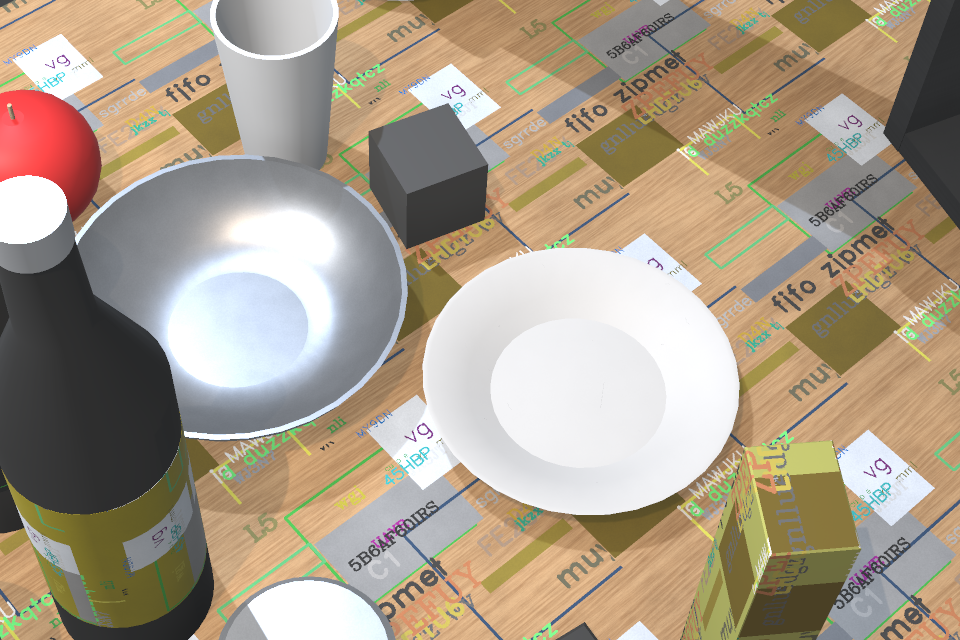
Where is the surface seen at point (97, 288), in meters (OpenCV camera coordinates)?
(-0.205, -0.017, 0.898)

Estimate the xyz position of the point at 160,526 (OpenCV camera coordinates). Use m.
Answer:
(-0.136, 0.088, 0.713)

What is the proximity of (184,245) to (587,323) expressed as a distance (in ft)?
0.748

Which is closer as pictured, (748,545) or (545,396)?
(748,545)

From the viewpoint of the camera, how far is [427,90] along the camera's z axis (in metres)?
1.018

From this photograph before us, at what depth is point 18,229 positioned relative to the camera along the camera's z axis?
22.45 inches

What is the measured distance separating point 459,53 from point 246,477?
321mm

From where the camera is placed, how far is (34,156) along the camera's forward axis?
0.888 metres

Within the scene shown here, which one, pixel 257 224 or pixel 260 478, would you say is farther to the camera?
pixel 257 224

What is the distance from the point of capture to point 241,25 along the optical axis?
92.6 cm

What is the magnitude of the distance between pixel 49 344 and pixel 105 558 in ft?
0.435

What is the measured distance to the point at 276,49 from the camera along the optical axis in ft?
3.120

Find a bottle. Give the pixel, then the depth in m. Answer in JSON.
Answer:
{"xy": [93, 439], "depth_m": 0.644}

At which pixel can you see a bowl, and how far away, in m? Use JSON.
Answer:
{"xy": [251, 288], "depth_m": 0.924}

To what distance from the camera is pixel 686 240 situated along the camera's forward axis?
3.149 ft

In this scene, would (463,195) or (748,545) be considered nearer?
(748,545)

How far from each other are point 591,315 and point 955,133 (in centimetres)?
25.6

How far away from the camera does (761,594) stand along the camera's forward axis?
65.9cm

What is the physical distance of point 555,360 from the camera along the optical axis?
90.5 centimetres
